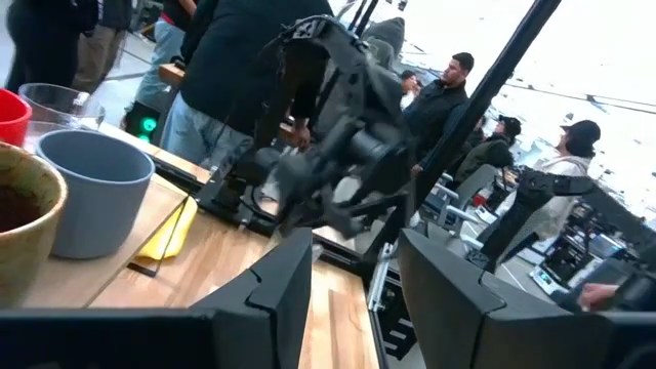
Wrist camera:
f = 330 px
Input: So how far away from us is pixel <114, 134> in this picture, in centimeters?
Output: 79.3 centimeters from the camera.
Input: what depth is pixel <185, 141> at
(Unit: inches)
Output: Around 42.3 inches.
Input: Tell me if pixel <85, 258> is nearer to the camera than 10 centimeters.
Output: nope
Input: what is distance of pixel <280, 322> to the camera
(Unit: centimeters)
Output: Close to 6.2 centimeters.
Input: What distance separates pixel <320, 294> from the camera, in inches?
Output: Depth: 26.9 inches.
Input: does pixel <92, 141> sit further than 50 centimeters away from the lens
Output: nope
